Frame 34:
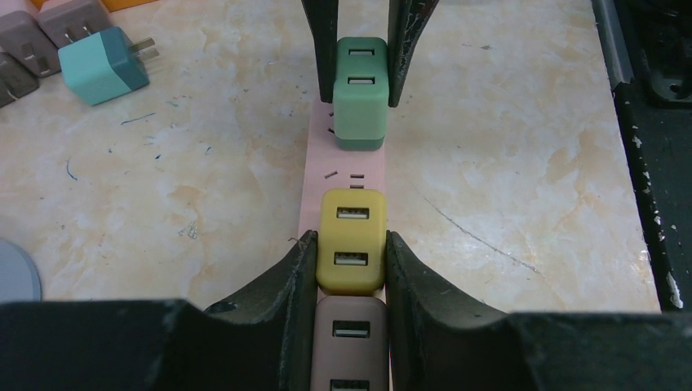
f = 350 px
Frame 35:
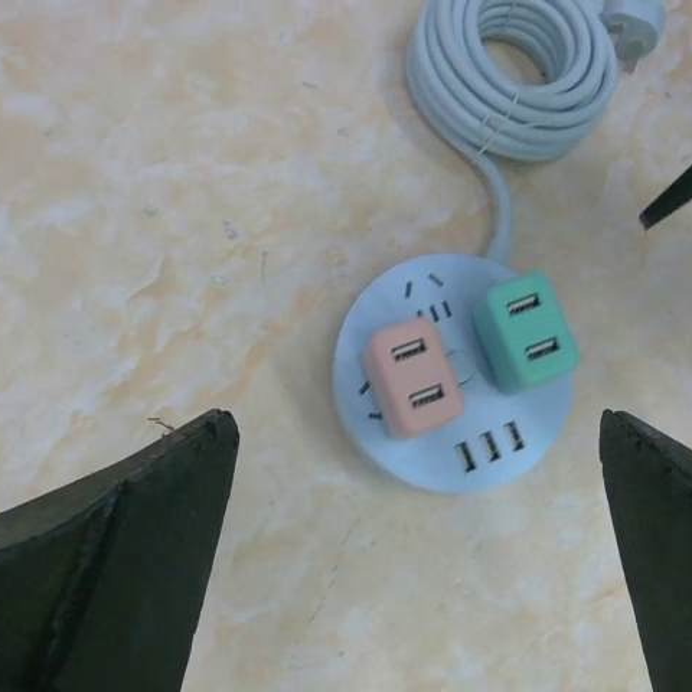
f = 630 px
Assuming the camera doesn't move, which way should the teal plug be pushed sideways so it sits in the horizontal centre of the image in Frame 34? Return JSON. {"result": "right"}
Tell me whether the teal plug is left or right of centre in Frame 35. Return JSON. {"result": "right"}
